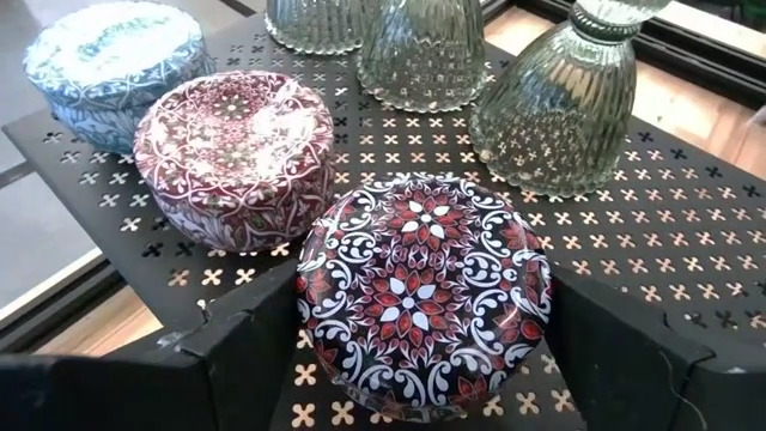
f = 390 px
Would the red patterned round holder at <232, 150> get closer to the centre if the camera's view shifted left?

Yes

Which of the image's two halves, left or right, should you print if you want the part of the pale blue holder at <117, 53> in the print?

Left

Laying a cloth over one half of the frame, right or left, which half leaves the red patterned round holder at <232, 150> covered?

Left

